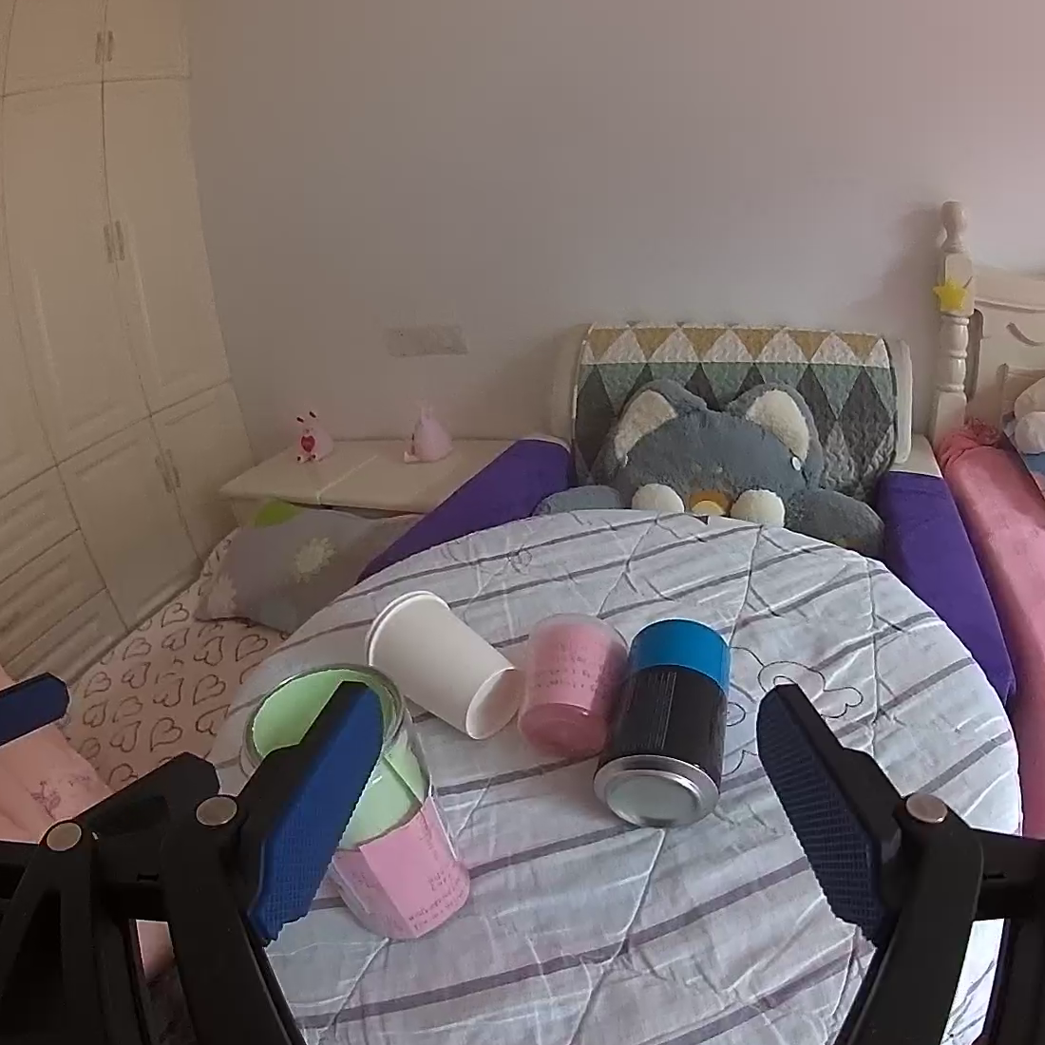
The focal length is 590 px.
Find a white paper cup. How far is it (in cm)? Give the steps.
Location: (422, 645)
Endpoints: (382, 612), (508, 720)
Size in the image = sqrt((508 - 382)^2 + (720 - 612)^2) = 166 px
Real size ≈ 10.9 cm
Depth = focal length * real size / size in the image = 590 * 10.9 / 166 = 38.7 cm
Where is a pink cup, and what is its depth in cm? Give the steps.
Location: (575, 671)
Endpoints: (562, 756), (584, 616)
Size in the image = sqrt((584 - 562)^2 + (756 - 616)^2) = 142 px
Real size ≈ 8.7 cm
Depth = focal length * real size / size in the image = 590 * 8.7 / 142 = 36.1 cm
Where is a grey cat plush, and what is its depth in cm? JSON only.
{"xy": [749, 461], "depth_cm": 99.1}
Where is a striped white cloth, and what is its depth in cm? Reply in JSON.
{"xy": [617, 971], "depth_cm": 21.4}
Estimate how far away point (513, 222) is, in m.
1.284
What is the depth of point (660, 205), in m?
1.142
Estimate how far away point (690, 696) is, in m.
0.298
